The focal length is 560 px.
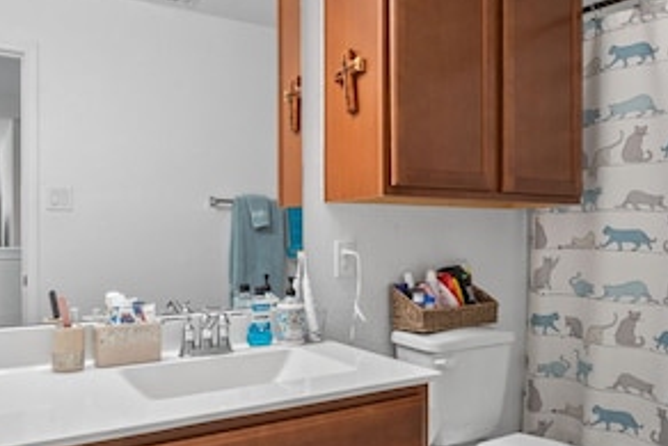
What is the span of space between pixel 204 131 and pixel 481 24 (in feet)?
2.85

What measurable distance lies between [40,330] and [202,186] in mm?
565

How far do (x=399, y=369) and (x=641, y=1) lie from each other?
6.13ft

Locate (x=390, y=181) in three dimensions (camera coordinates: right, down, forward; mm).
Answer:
(136, -103, 1519)

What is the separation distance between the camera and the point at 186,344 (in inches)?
57.0

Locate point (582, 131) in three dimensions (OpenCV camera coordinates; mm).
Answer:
(875, -319, 2143)

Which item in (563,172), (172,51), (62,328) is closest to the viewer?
(62,328)

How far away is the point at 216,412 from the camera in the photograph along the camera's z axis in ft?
3.23

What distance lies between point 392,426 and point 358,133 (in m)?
0.80

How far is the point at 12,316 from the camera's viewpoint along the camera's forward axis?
1.27m

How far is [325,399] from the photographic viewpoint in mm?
1137

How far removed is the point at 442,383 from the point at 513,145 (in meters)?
0.78

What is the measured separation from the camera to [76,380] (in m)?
1.17

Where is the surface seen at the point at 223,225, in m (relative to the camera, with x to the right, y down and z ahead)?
(-0.33, 0.01, 1.60)

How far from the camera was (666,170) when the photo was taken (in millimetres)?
2022

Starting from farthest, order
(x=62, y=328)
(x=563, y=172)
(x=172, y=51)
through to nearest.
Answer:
1. (x=563, y=172)
2. (x=172, y=51)
3. (x=62, y=328)

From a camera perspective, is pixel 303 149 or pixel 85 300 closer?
pixel 85 300

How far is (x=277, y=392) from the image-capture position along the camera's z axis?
3.69 feet

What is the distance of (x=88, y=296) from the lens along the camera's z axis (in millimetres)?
1376

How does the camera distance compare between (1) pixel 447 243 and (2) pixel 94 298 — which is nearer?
(2) pixel 94 298

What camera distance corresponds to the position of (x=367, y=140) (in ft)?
5.19

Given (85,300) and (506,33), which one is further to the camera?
(506,33)

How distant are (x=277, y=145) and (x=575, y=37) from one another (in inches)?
42.3
